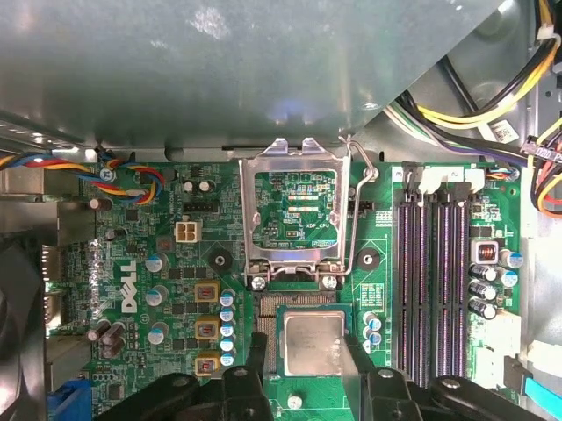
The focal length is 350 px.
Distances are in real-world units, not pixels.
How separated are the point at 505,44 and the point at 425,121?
0.079 metres

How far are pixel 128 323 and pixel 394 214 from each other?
5.68 inches

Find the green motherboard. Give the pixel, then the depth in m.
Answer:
(176, 289), 0.174 m

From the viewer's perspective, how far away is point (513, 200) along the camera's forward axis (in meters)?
0.177

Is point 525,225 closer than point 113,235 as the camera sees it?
No

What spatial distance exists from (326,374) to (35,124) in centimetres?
16.5

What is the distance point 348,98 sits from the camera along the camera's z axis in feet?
0.323

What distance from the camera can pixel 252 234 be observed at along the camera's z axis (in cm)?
16.2

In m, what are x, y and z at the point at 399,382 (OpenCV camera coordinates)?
(0.036, 0.051, 0.104)

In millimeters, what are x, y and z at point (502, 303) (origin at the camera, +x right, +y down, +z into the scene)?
(115, 46, 178)

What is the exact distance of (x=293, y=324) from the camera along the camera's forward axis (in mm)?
167

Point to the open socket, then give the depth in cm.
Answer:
[299,298], 17.2 cm

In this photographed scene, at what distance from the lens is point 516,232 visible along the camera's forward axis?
6.98 inches

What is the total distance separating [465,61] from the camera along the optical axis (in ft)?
0.605

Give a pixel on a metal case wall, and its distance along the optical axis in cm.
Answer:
[219,70], 7.8 cm

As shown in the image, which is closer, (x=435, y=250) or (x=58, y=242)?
(x=58, y=242)

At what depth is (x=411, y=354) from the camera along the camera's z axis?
17.3 cm

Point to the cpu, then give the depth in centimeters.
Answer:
(312, 342), 16.8 centimeters

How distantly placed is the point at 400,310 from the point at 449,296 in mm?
25

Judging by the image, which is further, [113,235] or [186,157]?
[186,157]

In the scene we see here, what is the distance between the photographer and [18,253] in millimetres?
112
